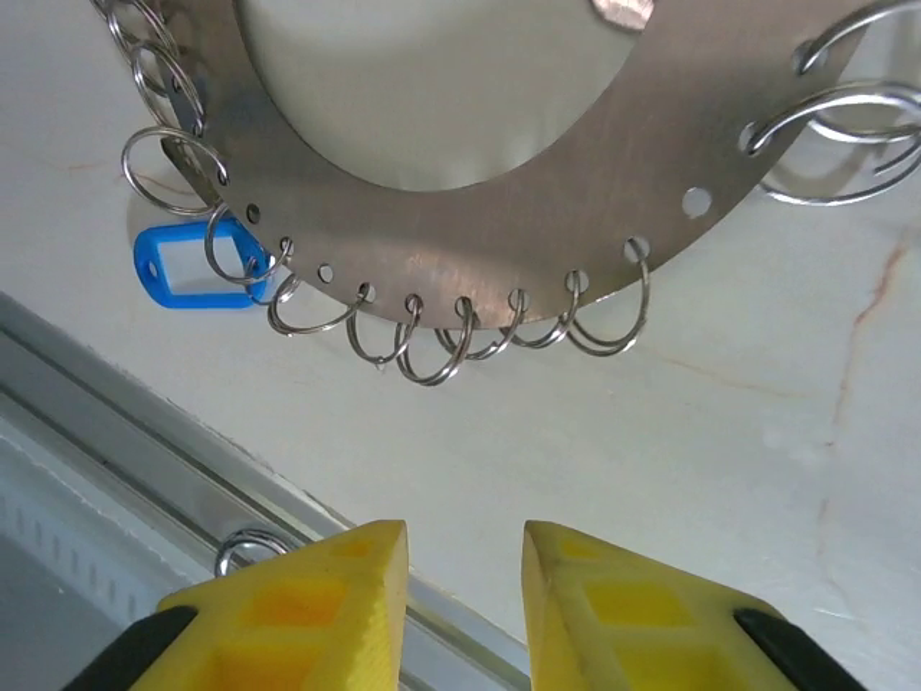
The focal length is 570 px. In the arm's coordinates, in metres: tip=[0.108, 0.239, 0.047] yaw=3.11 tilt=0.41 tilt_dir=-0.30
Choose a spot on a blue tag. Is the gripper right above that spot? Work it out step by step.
Blue tag: at (194, 269)
Going straight down, the gripper lands at: (530, 441)
Error right in the image ≈ -0.093 m
Error up in the image ≈ 0.030 m
Image right, in the arm's axes = (cos(yaw), sin(yaw)) = (cos(3.11), sin(3.11)) = (-1.000, 0.032)
Image up, in the arm's axes = (-sin(yaw), cos(yaw)) = (-0.032, -1.000)
Move = error right * image right + error up * image up = -0.093 * (-1.000, 0.032) + 0.030 * (-0.032, -1.000) = (0.092, -0.033) m
New position = tip + move = (0.108, 0.239) + (0.092, -0.033) = (0.200, 0.206) m
Length of the move = sqrt(0.092^2 + (-0.033)^2) = 0.098 m
Lined up (within 0.02 m)? 0.098 >= 0.02, so no
